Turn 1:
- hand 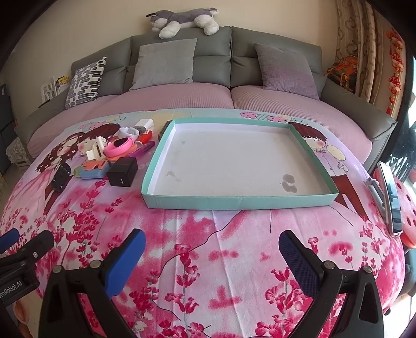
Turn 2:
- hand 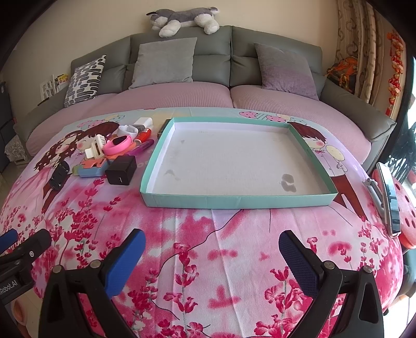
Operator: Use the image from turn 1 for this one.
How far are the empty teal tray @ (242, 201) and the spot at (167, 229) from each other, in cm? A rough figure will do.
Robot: approximately 10 centimetres
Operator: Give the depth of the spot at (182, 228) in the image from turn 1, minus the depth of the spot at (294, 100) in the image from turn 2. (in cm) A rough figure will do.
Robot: -46 centimetres
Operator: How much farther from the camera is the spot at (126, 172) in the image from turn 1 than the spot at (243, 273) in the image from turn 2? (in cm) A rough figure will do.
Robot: 8 centimetres
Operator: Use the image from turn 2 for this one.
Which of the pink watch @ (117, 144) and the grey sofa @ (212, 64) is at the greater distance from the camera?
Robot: the grey sofa
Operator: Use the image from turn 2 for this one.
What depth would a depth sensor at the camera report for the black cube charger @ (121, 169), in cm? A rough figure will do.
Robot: approximately 23 centimetres
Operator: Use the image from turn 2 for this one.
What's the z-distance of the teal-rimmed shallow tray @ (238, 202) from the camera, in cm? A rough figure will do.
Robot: approximately 20 centimetres
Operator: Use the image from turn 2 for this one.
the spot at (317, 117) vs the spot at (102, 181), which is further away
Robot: the spot at (317, 117)
